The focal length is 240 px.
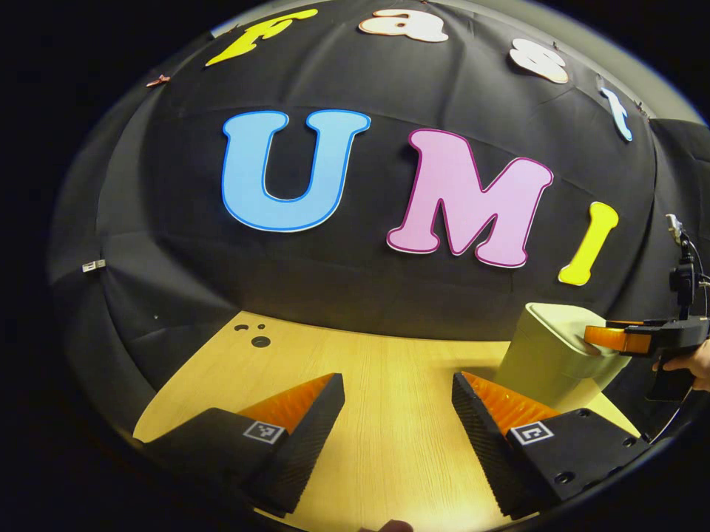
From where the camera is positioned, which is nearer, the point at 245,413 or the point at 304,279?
the point at 245,413

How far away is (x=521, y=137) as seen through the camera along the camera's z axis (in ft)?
1.19

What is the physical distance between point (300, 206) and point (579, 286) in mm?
825

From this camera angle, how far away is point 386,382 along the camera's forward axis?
1.527 feet

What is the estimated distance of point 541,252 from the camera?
1.509 ft

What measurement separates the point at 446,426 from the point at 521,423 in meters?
0.39

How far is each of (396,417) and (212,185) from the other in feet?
2.25

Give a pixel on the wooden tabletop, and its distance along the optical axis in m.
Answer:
[396, 369], 0.509 m

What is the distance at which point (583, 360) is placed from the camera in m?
0.17

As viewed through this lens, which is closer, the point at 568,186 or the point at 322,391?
the point at 322,391

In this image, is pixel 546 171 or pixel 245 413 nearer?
pixel 245 413

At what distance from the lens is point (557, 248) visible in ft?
1.48

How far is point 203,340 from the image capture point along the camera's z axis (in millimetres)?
581

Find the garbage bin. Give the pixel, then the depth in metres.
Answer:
(551, 355), 0.227 metres

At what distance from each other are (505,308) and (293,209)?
23.95 inches

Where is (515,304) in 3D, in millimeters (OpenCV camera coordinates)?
(434, 118, 530)

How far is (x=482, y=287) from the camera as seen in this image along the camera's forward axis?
530mm

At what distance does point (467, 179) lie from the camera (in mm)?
423

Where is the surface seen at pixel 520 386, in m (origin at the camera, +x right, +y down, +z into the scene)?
(0.278, 0.243, 0.288)
